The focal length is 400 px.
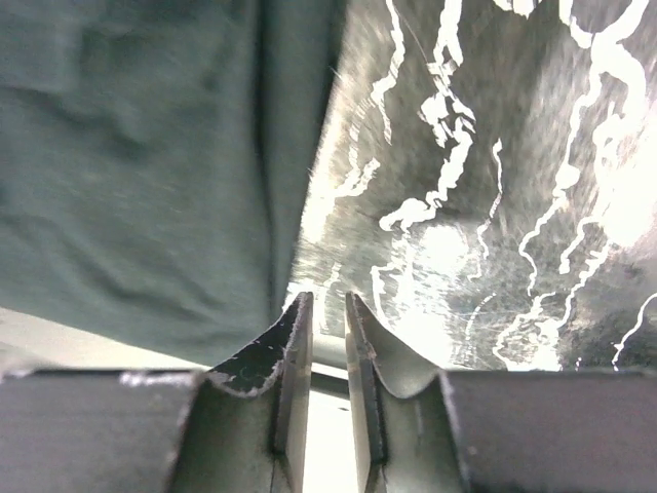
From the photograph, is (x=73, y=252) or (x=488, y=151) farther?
(x=73, y=252)

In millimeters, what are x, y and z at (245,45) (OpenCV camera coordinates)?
(-33, -78, 153)

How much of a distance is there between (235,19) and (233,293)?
130mm

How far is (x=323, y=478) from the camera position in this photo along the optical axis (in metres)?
0.272

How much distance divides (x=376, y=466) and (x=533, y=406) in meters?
0.039

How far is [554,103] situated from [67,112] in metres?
0.210

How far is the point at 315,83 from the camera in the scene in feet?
0.501

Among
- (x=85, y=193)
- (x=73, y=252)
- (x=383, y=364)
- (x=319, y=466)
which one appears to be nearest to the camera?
(x=383, y=364)

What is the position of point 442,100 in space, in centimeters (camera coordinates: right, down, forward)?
(3.9, -5.4, 14.3)

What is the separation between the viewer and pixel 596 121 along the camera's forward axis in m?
0.134

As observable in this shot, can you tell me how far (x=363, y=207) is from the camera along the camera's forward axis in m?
0.172

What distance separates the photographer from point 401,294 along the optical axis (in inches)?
7.43

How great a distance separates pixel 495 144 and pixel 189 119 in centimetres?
12.7

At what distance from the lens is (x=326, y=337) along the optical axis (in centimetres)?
21.4

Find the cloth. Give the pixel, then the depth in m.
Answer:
(133, 175), 0.197 m

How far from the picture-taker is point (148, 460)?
3.0cm

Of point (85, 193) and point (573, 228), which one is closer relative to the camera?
point (573, 228)

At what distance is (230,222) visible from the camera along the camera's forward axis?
19.5 centimetres
